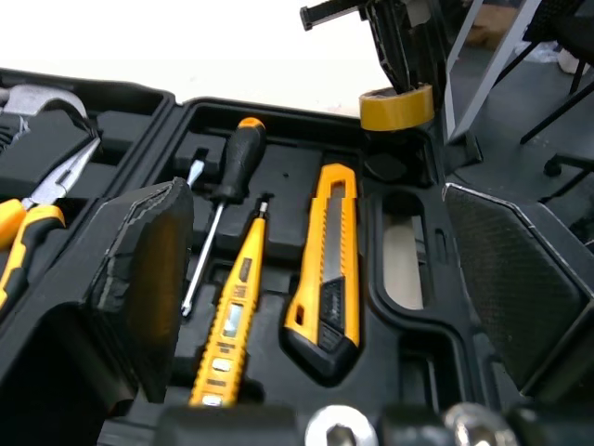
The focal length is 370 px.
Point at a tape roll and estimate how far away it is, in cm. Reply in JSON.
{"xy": [388, 111], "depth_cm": 23.3}
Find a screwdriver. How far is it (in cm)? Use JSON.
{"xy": [221, 366], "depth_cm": 16.0}
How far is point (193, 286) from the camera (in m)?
0.188
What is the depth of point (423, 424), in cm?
5.1
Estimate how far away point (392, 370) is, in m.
0.172
